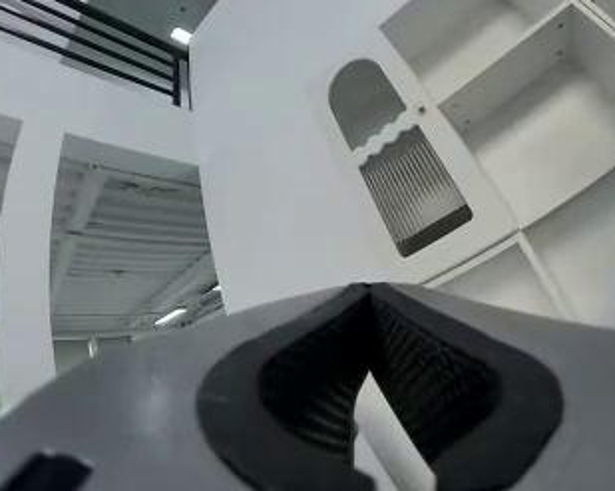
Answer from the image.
<question>How far from point (399, 20) is the door @ (407, 173)?</question>
<answer>18.0 inches</answer>
<question>Check whether the distance from the camera to the door @ (407, 173) exceeds 53 inches. (Y/N)</question>
<answer>N</answer>
<question>How far from the camera would you say point (373, 209) is?</question>
<answer>26.7 inches</answer>
<question>From the camera, how far is point (233, 18)?</question>
<answer>65.0 inches</answer>
<question>Compute the depth of point (395, 223) in camera coordinates.</question>
<answer>25.5 inches</answer>
<question>Looking at this photo, what's the depth of point (432, 106)?</question>
<answer>22.0 inches</answer>
<question>Estimate how far point (233, 18) lies from point (566, 64) in the physical scene.</question>
<answer>78.7 inches</answer>
